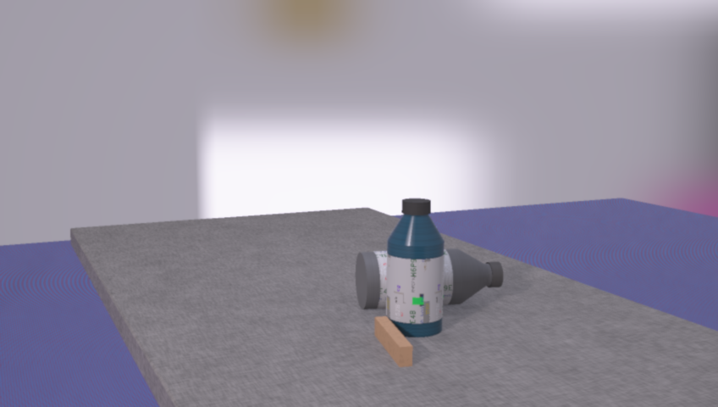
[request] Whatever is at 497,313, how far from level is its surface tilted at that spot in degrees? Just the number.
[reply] 0
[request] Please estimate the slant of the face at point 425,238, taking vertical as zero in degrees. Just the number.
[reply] 32
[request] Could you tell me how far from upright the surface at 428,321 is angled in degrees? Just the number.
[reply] 1
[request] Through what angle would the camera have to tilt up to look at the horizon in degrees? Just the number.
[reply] 9
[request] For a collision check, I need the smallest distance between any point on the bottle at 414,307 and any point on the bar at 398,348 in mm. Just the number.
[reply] 6
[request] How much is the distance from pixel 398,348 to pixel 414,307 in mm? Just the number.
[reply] 83
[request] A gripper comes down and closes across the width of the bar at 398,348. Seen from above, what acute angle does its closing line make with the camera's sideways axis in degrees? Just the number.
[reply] 13
